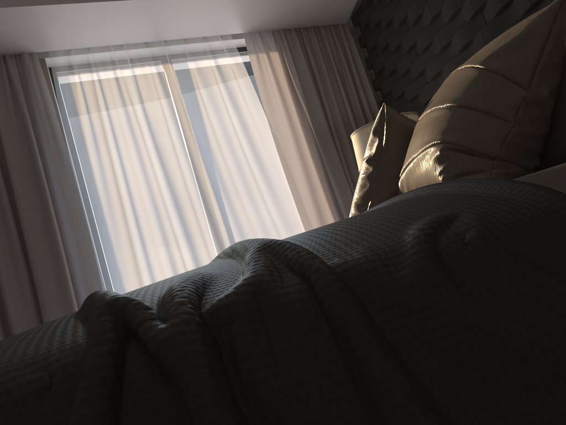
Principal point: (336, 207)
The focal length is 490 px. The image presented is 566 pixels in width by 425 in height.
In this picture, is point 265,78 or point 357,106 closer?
point 265,78

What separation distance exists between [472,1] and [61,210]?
282 centimetres

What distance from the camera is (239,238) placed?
3.68m

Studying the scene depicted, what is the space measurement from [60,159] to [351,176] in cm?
210

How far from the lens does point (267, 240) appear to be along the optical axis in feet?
1.57

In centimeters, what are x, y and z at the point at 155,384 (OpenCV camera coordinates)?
(-12, 12, 33)

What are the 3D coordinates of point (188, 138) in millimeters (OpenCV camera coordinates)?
(-1099, -516, 3606)

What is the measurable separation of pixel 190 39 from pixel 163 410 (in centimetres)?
390

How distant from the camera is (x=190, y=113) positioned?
3728 mm

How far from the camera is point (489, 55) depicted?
4.03ft

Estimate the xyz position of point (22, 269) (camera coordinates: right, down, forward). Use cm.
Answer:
(-193, 38, 299)

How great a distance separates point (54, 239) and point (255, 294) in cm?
318

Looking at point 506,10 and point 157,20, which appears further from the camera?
point 157,20

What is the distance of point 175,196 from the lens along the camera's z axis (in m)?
3.51

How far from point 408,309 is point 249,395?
0.13m

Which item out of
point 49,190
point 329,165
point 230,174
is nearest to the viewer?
point 49,190

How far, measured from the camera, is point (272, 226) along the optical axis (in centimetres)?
374

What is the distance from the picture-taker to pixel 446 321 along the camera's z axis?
1.21 ft

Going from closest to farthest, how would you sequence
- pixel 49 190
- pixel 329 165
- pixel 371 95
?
pixel 49 190, pixel 329 165, pixel 371 95

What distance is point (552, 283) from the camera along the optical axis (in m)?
0.39

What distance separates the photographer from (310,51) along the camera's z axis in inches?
163

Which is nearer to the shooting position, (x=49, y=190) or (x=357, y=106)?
(x=49, y=190)

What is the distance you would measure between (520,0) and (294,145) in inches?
82.5
